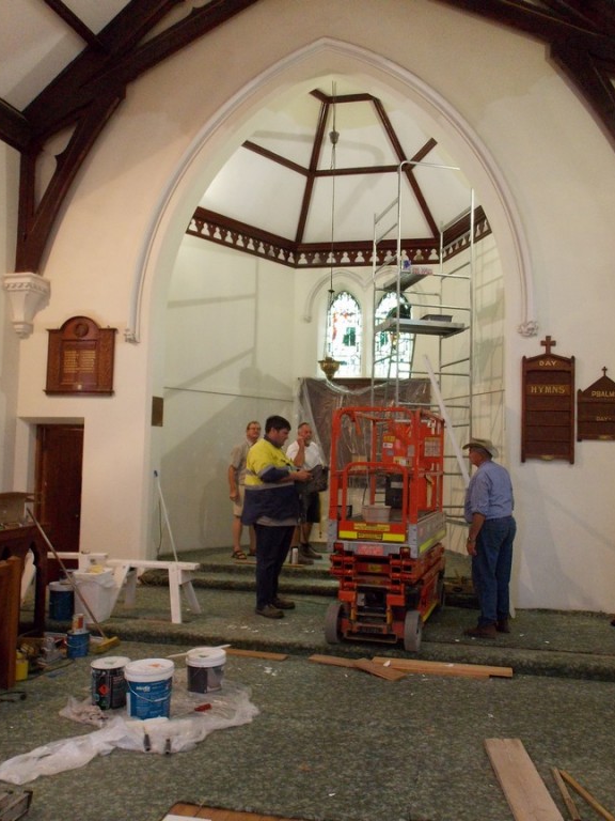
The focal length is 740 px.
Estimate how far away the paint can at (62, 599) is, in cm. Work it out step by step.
Opposite edges: (62, 581), (60, 622)
Physical span ~ 32.6 cm
Span in pixels = sqrt((62 - 60)**2 + (622 - 581)**2) = 41 px
Depth = focal length * physical span / span in pixels = 740 * 32.6 / 41 = 588.4 cm
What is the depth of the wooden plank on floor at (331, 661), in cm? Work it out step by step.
Opposite edges: (308, 657), (354, 664)
Physical span ~ 32.2 cm
Span in pixels = sqrt((354 - 308)**2 + (664 - 657)**2) = 47 px
Depth = focal length * physical span / span in pixels = 740 * 32.2 / 47 = 507.0 cm
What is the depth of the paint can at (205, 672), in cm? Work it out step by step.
Opposite edges: (205, 646), (205, 693)
Physical span ~ 28.3 cm
Span in pixels = 693 - 646 = 47 px
Depth = focal length * physical span / span in pixels = 740 * 28.3 / 47 = 445.6 cm
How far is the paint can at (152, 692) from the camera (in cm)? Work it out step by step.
Opposite edges: (150, 658), (150, 719)
Physical span ~ 33.3 cm
Span in pixels = 719 - 658 = 61 px
Depth = focal length * physical span / span in pixels = 740 * 33.3 / 61 = 404.0 cm
